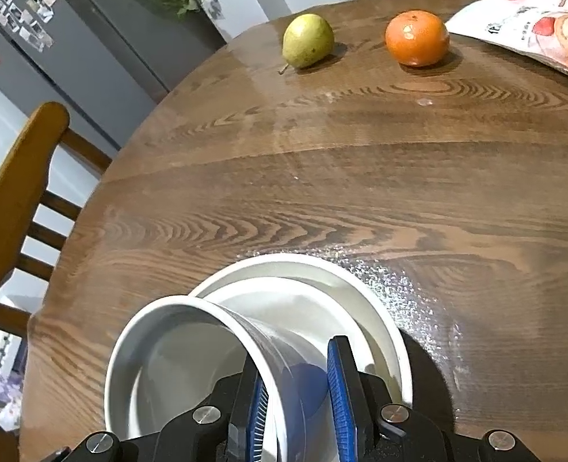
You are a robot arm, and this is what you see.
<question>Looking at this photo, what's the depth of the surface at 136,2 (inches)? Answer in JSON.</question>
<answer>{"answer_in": 37.2}</answer>
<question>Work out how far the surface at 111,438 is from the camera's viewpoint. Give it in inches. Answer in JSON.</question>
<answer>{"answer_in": 2.5}</answer>
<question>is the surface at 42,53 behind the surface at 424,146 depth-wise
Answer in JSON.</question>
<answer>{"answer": true}</answer>
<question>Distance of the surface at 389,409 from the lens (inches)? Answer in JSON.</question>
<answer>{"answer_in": 3.0}</answer>
